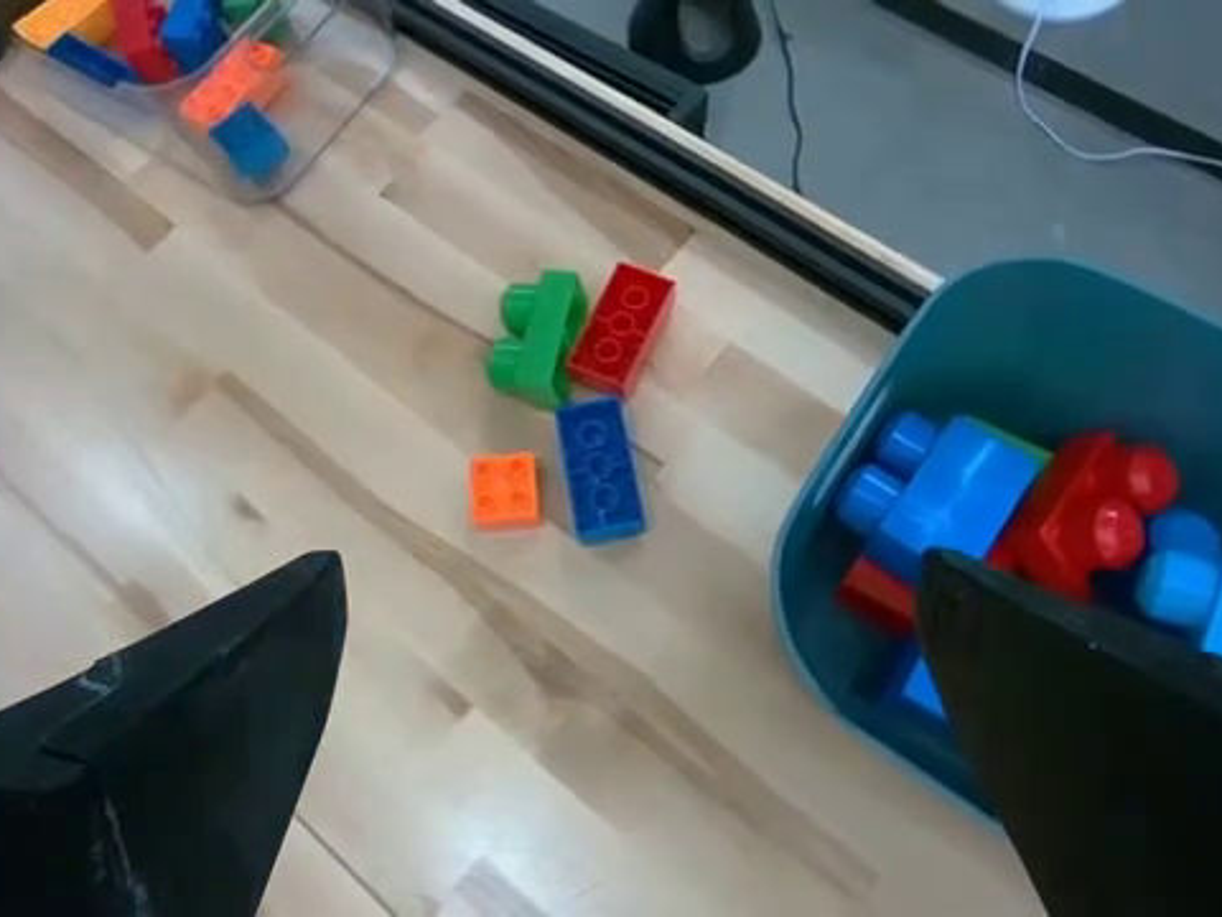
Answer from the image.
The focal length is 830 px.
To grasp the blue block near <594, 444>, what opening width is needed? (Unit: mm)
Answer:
Around 32 millimetres
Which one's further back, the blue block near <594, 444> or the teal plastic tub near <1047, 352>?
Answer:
The blue block
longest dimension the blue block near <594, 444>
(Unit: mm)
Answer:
Around 68 millimetres
